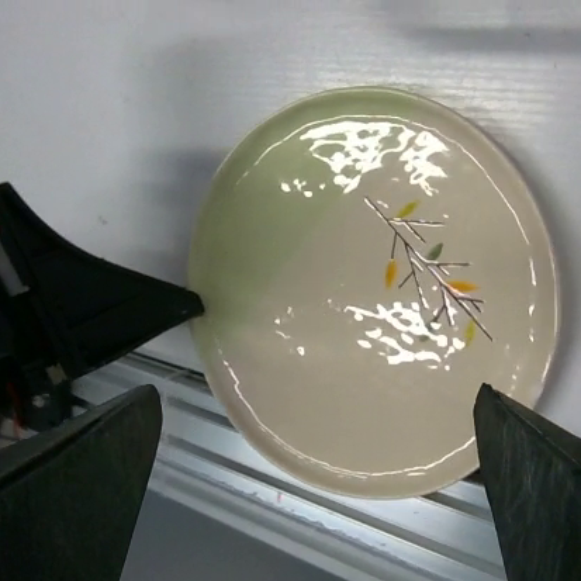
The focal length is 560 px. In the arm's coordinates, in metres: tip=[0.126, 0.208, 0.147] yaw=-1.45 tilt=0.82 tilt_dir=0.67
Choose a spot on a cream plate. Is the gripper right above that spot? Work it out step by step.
Cream plate: pixel (334, 365)
Where the gripper would land: (469, 322)
Offset right in the image ≈ -0.075 m
Offset up in the image ≈ -0.030 m
Image right, in the arm's axes = (cos(yaw), sin(yaw)) = (cos(-1.45), sin(-1.45)) = (0.121, -0.993)
Image up, in the arm's axes = (-sin(yaw), cos(yaw)) = (0.993, 0.121)
Move = offset right * image right + offset up * image up = -0.075 * (0.121, -0.993) + (-0.030) * (0.993, 0.121) = (-0.039, 0.071) m
Target = tip + move = (0.126, 0.208) + (-0.039, 0.071) = (0.087, 0.279) m
Length of the move = sqrt((-0.039)^2 + 0.071^2) = 0.081 m
Lined up (within 0.02 m)? 0.081 >= 0.02, so no
